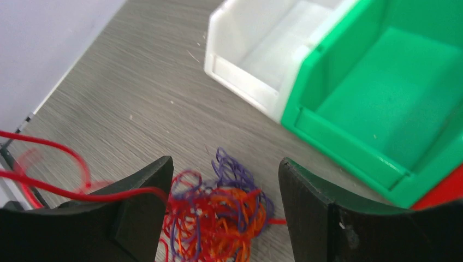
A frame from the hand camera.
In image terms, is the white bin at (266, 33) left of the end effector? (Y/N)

N

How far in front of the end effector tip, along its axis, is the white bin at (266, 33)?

22.3 cm

